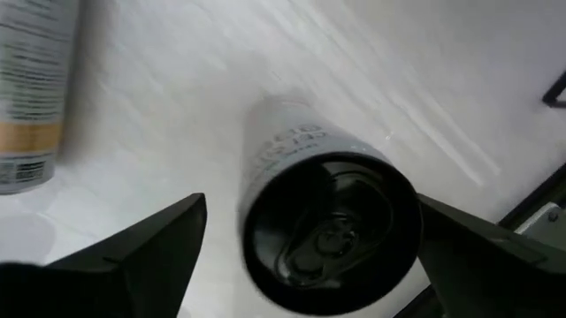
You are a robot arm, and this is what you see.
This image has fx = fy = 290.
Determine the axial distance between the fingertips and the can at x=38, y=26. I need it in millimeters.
67 mm
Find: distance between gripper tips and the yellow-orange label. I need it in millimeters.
168 mm
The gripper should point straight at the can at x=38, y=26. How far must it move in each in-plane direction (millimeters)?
Left 137 mm; up 69 mm
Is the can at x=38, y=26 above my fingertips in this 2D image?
Yes
